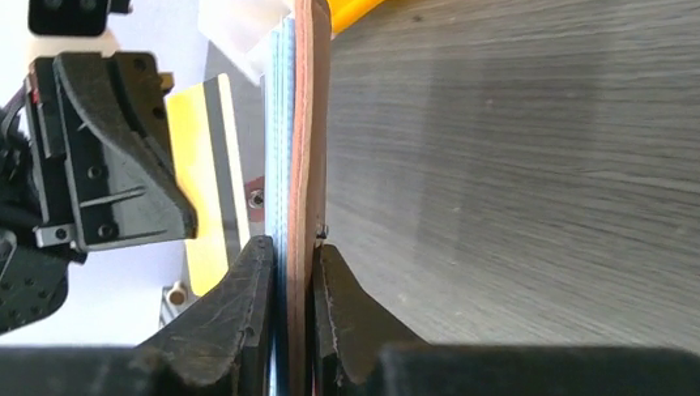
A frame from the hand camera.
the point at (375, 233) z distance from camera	0.338 m.
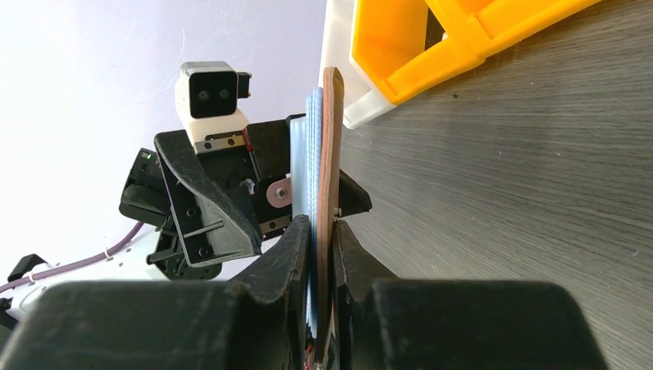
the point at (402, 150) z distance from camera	0.367 m.
